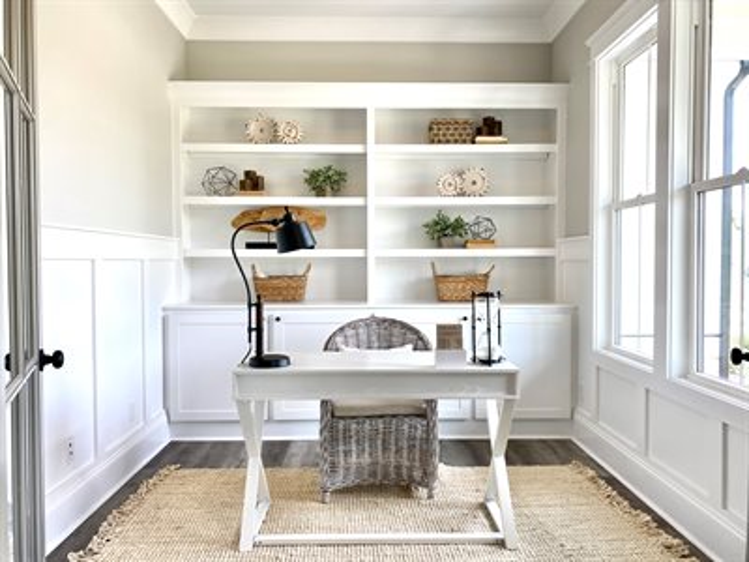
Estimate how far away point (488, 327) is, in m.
2.49
